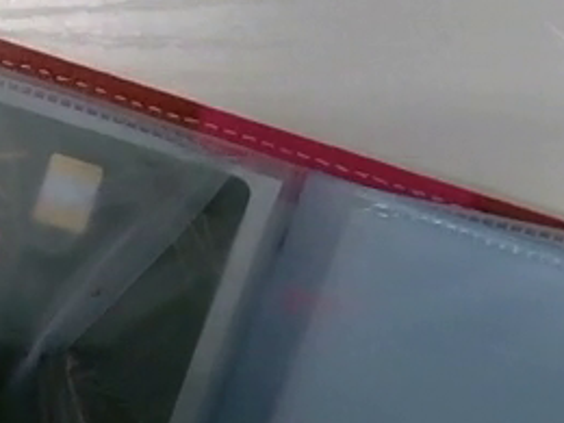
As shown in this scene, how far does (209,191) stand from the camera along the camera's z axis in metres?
0.150

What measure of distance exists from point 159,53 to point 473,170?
0.052m

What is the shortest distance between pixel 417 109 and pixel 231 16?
32 mm

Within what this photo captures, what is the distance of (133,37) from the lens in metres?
0.149

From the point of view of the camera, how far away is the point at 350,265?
152mm

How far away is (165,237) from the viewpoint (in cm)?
15.0

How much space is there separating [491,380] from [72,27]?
8.4 cm

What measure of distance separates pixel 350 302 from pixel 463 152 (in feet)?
0.096

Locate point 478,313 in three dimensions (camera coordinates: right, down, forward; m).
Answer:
(0.028, 0.016, 0.153)

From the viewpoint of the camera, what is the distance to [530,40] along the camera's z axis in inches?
6.23

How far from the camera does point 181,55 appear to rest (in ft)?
0.493

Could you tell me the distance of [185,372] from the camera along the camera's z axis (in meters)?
0.151

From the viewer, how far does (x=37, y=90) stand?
147mm

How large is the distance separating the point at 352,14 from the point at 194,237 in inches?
1.66

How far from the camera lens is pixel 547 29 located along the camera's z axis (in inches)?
6.23

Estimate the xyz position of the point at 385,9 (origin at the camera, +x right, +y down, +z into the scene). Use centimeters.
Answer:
(1.5, -3.1, 15.5)

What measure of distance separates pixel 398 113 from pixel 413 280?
2.6 centimetres

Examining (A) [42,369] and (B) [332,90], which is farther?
(B) [332,90]

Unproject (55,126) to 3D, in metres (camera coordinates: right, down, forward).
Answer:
(-0.036, -0.014, 0.146)
